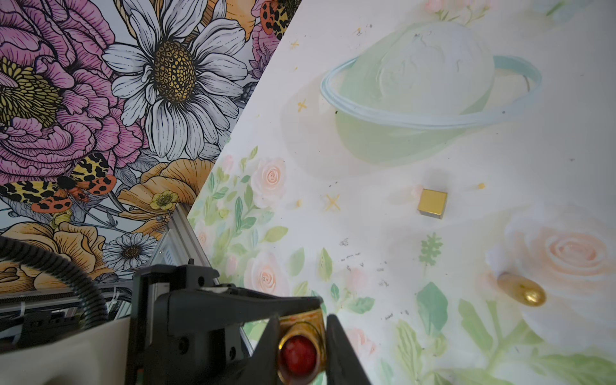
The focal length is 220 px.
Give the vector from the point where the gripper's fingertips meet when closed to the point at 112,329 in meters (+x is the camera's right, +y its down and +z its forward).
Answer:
(-0.092, 0.007, 0.008)

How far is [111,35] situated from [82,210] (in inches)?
13.00

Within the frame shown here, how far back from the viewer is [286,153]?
40.3 cm

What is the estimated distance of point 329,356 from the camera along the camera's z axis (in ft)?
0.260

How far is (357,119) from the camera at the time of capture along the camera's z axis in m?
0.333

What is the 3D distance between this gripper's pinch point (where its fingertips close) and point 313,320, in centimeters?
0.5

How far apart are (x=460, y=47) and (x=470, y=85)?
0.052 m

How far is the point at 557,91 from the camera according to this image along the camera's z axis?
21.7 cm

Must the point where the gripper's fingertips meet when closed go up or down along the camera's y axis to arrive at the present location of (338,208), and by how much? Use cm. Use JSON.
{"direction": "up", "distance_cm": 4.0}

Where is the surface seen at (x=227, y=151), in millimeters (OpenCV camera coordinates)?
(-173, -107, 501)

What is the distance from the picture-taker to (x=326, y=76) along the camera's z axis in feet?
1.243

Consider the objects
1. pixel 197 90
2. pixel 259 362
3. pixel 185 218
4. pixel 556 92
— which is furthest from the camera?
pixel 185 218

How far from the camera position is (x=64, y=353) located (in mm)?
67

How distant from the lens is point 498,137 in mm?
237

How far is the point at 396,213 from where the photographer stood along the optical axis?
0.282 m

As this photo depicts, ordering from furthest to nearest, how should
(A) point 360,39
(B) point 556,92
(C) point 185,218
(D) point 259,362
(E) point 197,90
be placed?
1. (C) point 185,218
2. (E) point 197,90
3. (A) point 360,39
4. (B) point 556,92
5. (D) point 259,362

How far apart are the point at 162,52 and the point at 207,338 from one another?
47.1 cm

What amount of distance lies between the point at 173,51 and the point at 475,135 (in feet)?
1.668

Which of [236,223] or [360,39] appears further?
[236,223]

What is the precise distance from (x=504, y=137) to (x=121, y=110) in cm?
59.4

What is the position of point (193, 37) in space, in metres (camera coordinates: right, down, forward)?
(-0.209, -0.294, 0.413)

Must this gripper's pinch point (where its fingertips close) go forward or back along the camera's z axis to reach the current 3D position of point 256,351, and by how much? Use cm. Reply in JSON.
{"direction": "back", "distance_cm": 2.4}

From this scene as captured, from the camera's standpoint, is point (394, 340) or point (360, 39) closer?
point (394, 340)

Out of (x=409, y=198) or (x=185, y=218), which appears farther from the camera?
(x=185, y=218)

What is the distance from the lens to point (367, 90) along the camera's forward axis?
0.331 meters

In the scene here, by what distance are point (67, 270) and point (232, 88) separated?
0.480m

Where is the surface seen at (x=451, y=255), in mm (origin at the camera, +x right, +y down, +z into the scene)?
(169, 57, 243)
